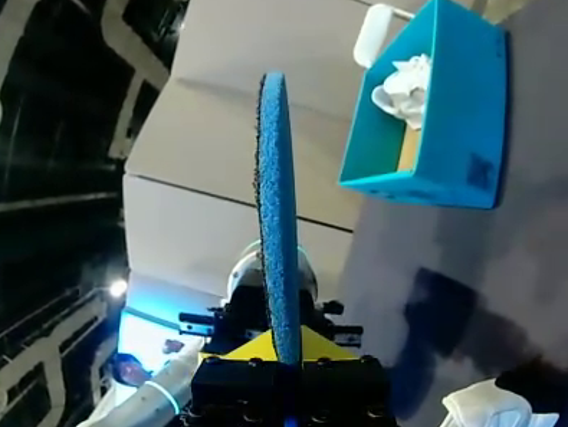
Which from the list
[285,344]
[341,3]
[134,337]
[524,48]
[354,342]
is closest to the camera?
[285,344]

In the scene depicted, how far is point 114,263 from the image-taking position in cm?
508.9

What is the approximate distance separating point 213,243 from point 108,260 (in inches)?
170.19

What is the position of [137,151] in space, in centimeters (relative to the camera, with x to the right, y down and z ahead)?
(-86.6, -36.6, 161.5)

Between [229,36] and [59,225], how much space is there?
12.664 ft

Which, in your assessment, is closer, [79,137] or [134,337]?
[134,337]

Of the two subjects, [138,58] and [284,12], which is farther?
[138,58]

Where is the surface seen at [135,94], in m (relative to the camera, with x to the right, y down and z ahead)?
(-2.685, -2.158, 4.709)

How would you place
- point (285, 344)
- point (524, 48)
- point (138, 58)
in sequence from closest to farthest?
point (285, 344) → point (524, 48) → point (138, 58)

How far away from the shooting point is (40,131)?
2936mm

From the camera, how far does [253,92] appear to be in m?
1.817

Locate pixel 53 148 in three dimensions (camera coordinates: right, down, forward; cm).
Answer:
(-322.0, -91.1, 326.7)

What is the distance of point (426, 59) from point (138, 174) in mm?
1578

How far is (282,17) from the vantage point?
1606mm

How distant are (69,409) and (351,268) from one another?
18.650ft

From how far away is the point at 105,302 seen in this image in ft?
16.205

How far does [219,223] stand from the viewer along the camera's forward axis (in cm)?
170.5

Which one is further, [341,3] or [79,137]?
[79,137]

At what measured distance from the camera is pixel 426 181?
1.111 feet

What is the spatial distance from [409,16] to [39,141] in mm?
4276

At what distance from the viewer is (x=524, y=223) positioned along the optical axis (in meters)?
0.279

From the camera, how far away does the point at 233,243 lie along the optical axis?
1770mm

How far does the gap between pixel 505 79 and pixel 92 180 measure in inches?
208.33
